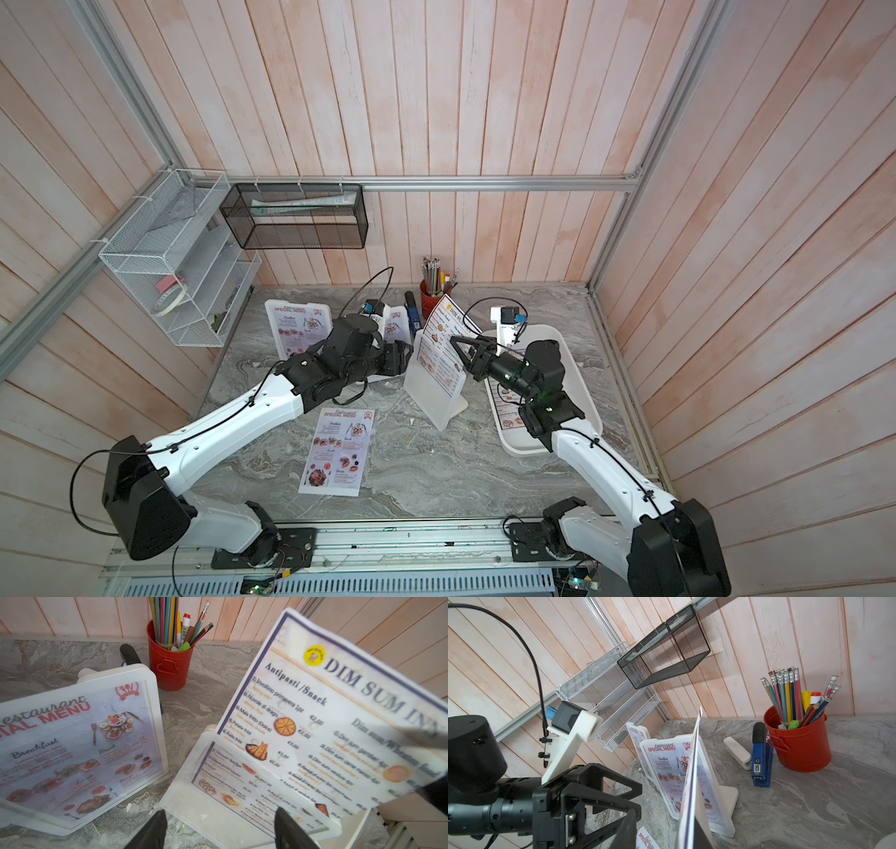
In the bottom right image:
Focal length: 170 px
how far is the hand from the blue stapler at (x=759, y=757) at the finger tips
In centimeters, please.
Around 37.6 centimeters.
